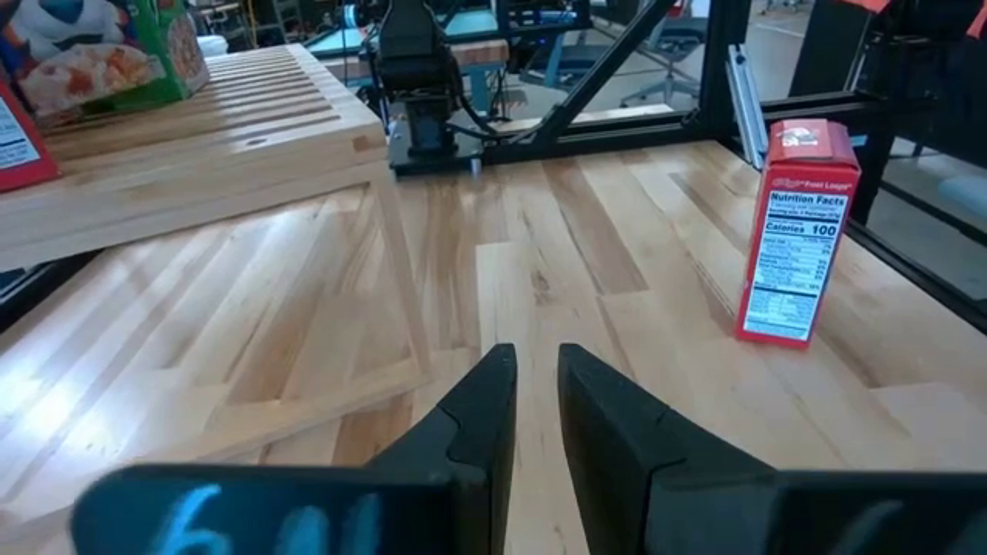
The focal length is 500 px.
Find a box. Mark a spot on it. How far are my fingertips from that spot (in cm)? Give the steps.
Where the fingertips would meet: pixel (543, 369), depth ~ 11.0 cm
Box: pixel (810, 176), depth ~ 25.4 cm
Ahead = object depth - fingertip depth = 25.4 - 11.0 = 14.4 cm
Right of the fingertips ~ 15.1 cm
Down from the fingertips ~ -7.3 cm
Total distance = sqrt(ahead**2 + right**2 + down**2) = sqrt(14.4**2 + 15.1**2 + (-7.3)**2) = 22.1 cm
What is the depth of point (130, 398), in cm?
33.5
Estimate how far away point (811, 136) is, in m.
0.28
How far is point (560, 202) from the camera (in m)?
0.52
